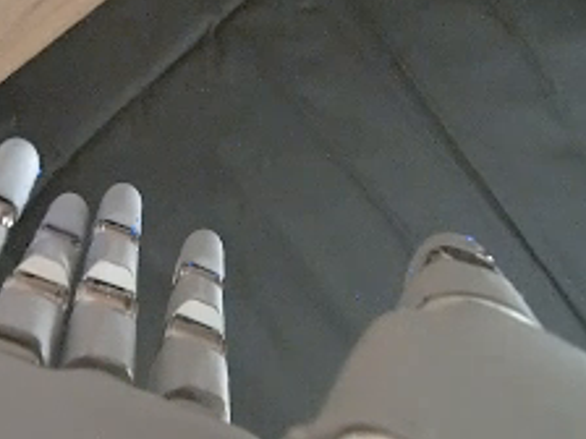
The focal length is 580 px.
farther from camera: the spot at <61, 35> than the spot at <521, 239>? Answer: no
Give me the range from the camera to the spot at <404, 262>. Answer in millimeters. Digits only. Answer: 601
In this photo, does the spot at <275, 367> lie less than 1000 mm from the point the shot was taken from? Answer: yes
